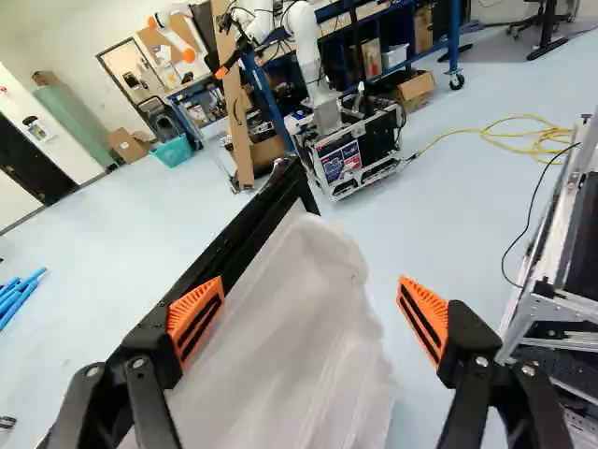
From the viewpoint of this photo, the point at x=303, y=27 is 41.4 in away.
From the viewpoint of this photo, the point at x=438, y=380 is 26.6 in away.
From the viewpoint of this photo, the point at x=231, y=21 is 40.7 in away.
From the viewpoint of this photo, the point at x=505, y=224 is 39.7 in away.
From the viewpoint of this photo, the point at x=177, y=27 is 133.2 in away.
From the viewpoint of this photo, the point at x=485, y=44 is 112.1 in away.
